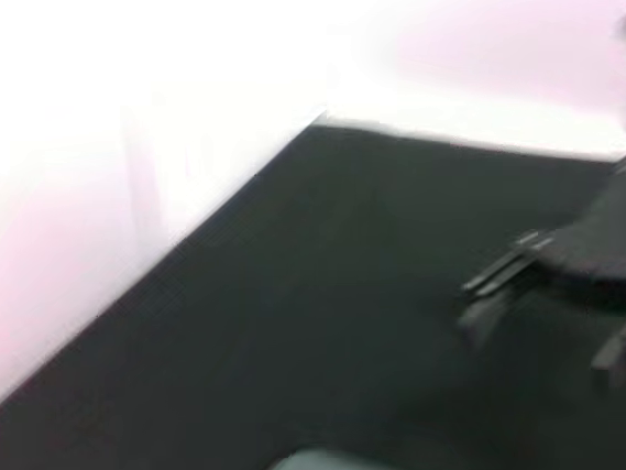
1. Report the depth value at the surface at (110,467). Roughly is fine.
Close to 43 cm.
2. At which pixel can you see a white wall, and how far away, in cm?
(140,97), 55 cm
